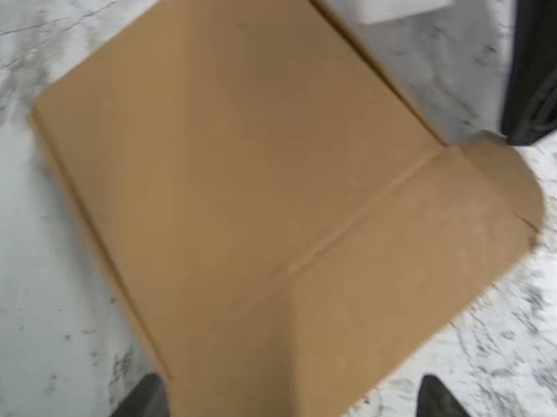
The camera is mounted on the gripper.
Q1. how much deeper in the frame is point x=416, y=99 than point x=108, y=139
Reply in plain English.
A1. Estimated 29 millimeters.

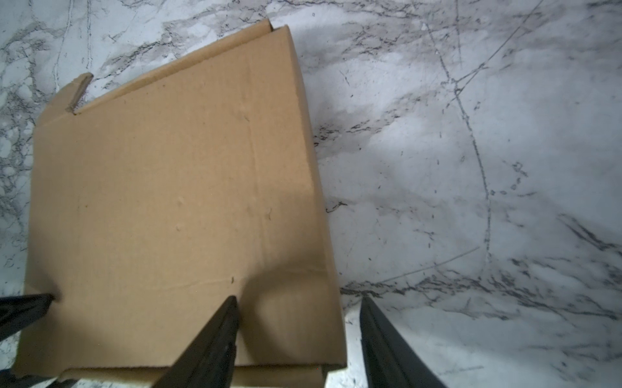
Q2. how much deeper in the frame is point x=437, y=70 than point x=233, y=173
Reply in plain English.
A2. Estimated 20 millimeters.

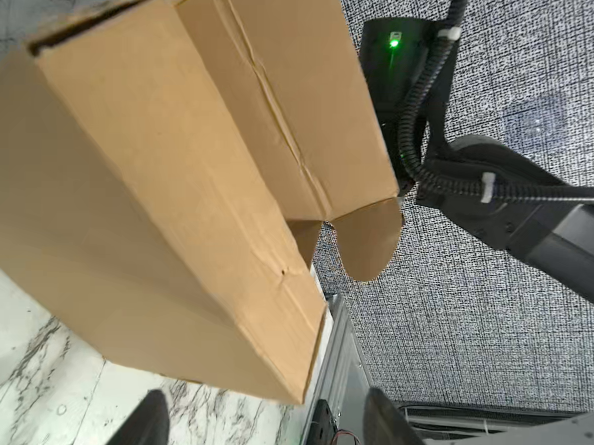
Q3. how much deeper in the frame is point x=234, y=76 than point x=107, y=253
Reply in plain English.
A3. Estimated 55 millimeters.

